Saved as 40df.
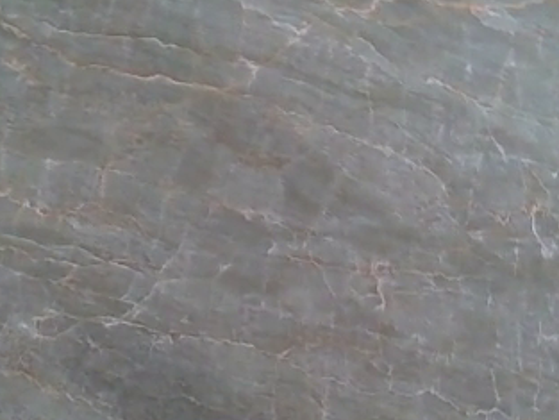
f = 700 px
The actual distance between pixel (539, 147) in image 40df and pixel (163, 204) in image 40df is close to 7.4 inches.
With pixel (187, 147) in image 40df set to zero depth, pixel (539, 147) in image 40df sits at 2.2 inches.
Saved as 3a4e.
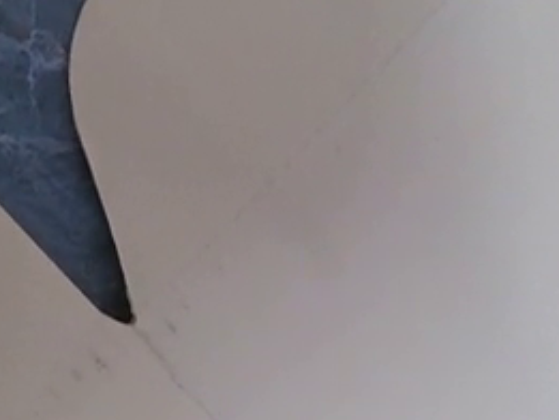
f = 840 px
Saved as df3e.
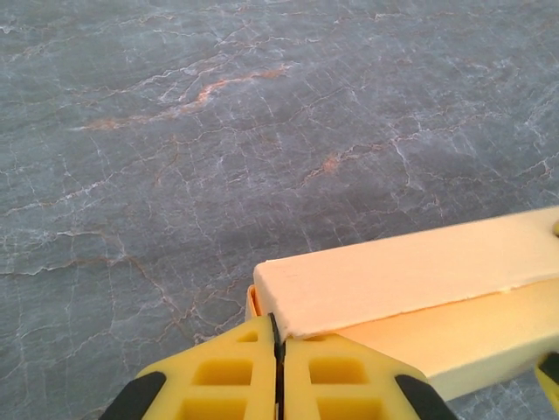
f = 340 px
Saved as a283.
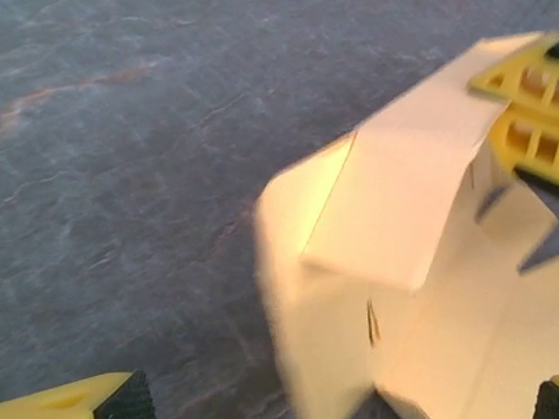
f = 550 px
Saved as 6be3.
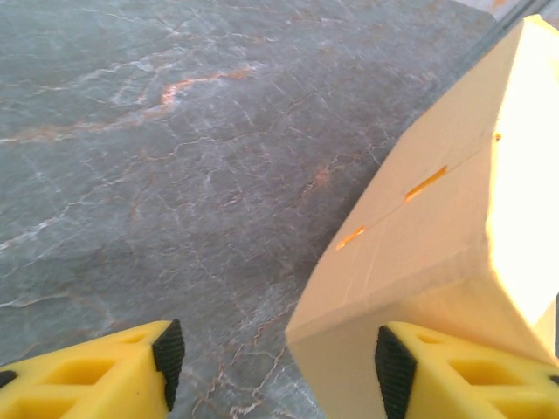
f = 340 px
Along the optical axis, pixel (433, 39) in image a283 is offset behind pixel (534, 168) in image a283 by 10.1 inches.
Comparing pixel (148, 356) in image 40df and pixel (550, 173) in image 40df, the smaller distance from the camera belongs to pixel (148, 356) in image 40df.
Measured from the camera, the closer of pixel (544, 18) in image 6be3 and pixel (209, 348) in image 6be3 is pixel (209, 348) in image 6be3.
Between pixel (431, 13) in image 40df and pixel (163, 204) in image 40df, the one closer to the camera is pixel (163, 204) in image 40df.
